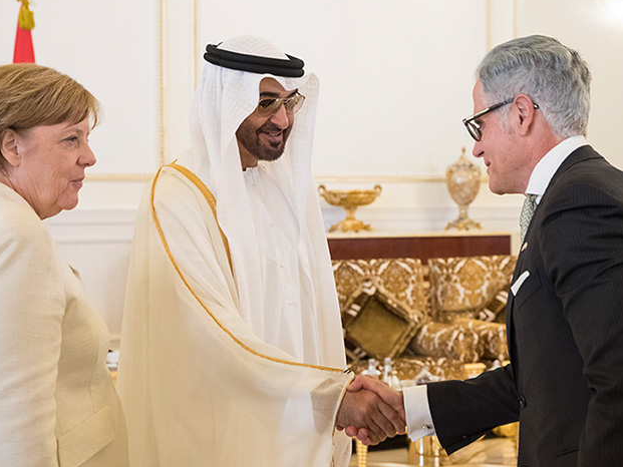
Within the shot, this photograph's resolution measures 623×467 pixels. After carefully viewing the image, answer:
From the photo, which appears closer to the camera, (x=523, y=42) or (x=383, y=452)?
(x=523, y=42)

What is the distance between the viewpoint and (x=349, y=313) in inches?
226

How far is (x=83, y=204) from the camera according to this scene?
19.4ft

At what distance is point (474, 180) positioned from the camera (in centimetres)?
665

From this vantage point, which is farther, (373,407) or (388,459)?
(388,459)

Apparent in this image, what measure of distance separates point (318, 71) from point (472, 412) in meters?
4.78

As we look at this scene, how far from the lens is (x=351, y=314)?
5736 mm

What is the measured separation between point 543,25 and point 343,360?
5384 millimetres

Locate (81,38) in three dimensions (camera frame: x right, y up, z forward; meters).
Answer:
(-1.64, 1.40, 5.94)

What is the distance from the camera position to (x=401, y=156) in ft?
22.7

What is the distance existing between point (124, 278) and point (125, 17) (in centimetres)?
189

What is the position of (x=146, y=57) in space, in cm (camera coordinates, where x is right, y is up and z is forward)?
(-121, 129, 610)

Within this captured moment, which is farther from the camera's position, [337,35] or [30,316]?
[337,35]

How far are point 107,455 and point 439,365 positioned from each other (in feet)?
12.9

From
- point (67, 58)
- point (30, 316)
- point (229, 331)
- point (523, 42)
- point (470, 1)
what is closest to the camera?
point (30, 316)

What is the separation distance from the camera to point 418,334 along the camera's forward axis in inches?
235

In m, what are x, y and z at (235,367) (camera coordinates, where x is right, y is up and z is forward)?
(-0.20, -0.36, 2.24)

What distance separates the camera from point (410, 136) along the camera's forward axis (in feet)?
22.8

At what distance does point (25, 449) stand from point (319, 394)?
0.87 meters

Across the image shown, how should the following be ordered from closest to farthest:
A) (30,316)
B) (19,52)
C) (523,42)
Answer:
(30,316)
(523,42)
(19,52)

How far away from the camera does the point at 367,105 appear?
6.84 metres

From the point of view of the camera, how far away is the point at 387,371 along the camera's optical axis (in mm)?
5026

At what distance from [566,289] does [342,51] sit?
542 centimetres
